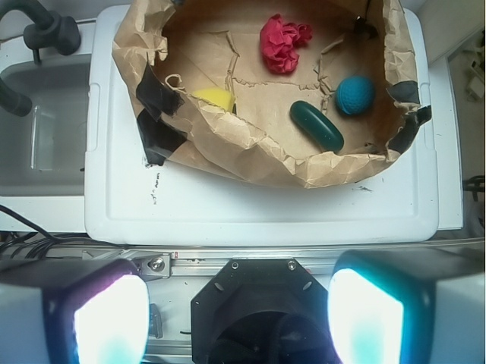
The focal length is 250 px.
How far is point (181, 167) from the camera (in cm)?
28.7
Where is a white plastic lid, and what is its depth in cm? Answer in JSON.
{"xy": [258, 208], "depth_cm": 28.4}
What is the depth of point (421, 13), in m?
0.29
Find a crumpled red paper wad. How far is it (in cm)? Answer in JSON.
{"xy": [282, 42], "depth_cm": 25.1}
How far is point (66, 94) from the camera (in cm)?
30.4
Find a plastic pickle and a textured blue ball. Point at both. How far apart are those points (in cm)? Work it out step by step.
Plastic pickle: pixel (317, 126), depth ≈ 26.5 cm
Textured blue ball: pixel (355, 94), depth ≈ 25.7 cm
Offset in the image plane ≈ 5.0 cm
Depth offset = 26.5 - 25.7 = 0.8 cm
Total distance = √(offset in the image plane² + depth offset²) = √(5.0² + 0.8²) = 5.1 cm
